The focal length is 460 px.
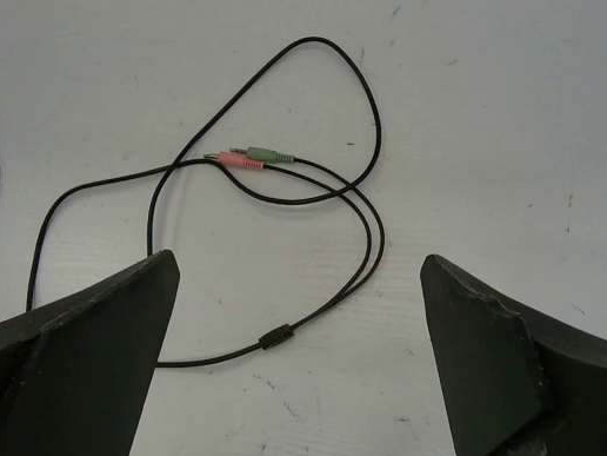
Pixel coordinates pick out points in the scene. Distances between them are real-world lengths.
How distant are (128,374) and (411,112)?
253 mm

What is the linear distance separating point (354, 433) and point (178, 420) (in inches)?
4.23

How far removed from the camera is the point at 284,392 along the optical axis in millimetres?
278

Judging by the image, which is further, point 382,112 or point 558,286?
point 382,112

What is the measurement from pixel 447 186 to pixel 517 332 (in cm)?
21.7

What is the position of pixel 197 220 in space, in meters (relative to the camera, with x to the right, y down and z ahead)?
(-0.073, -0.005, 0.317)

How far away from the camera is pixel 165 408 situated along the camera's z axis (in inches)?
11.36

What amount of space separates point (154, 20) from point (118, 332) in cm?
33.5

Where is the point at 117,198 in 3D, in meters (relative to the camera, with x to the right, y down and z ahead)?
(-0.134, -0.021, 0.334)

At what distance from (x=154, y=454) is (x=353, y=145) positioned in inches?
9.06

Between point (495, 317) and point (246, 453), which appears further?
point (246, 453)

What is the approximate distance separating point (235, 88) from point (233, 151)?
5.2 centimetres

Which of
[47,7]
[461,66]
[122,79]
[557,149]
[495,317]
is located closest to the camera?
[495,317]

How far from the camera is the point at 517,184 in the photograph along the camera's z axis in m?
0.28

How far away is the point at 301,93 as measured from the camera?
0.33 meters

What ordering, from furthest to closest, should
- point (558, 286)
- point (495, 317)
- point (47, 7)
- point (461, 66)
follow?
point (47, 7) > point (461, 66) > point (558, 286) > point (495, 317)

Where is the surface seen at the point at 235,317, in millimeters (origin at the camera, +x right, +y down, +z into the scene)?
(-43, 56, 295)

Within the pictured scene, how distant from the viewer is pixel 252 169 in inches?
12.47

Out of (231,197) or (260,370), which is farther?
(231,197)

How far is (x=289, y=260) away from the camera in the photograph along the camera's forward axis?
0.30 m

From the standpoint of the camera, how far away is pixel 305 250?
29.8cm

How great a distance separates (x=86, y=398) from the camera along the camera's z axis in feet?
0.31

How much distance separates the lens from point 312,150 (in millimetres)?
315
